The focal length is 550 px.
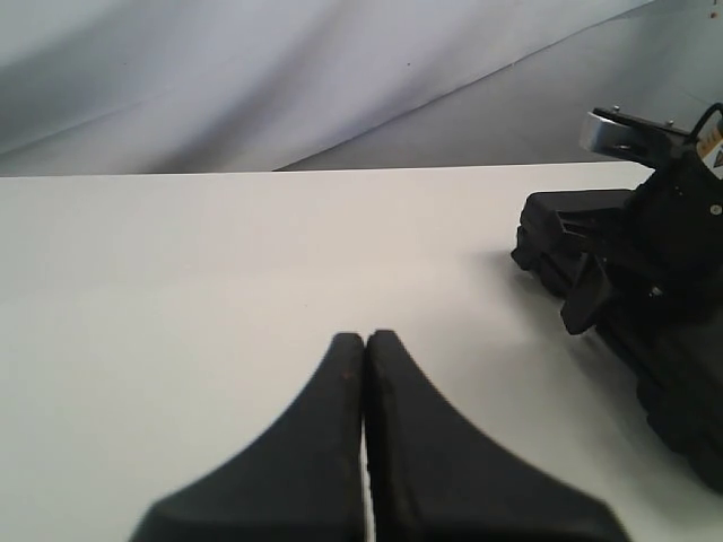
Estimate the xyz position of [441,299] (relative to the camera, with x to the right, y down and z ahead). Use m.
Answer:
(0.068, 0.045, 0.460)

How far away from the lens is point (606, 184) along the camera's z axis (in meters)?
0.652

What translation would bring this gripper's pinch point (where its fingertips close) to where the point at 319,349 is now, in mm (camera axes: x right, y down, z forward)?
(-31, 44, 289)

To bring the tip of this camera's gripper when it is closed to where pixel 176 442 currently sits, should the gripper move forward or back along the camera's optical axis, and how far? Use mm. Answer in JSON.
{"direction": "forward", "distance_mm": 219}

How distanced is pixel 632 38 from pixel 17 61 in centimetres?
95.4

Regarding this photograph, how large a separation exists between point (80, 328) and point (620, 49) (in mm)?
903

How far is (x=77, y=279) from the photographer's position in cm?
48.6

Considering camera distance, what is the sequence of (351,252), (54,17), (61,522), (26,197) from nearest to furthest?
(61,522) → (351,252) → (26,197) → (54,17)

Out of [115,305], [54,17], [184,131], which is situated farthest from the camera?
[184,131]

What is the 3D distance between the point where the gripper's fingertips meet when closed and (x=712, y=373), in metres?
0.274

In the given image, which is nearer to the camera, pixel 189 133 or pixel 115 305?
pixel 115 305

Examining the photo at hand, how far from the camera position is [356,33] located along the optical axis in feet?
2.820

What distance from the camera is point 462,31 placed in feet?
2.890

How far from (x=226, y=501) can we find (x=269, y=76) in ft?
2.894

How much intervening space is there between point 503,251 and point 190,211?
1.070 ft

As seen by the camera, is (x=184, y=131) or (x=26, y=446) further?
(x=184, y=131)

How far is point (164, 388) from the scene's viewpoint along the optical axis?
1.234 ft

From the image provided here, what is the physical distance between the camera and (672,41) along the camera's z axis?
0.931 meters

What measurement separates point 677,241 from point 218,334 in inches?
12.46

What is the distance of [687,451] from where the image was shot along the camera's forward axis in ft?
1.083

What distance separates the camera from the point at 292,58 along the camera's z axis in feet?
2.848

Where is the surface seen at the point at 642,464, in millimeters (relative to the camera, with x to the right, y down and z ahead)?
(164, 127, 326)

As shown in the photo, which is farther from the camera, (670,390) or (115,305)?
(115,305)

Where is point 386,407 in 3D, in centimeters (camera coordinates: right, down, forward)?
(0.4, 2.5, 8.5)

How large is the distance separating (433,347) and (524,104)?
67.4 centimetres

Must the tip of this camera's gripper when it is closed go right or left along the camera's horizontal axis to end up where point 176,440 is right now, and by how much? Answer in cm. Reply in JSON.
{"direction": "left", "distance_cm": 11.2}

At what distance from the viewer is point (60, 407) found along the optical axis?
0.362 m
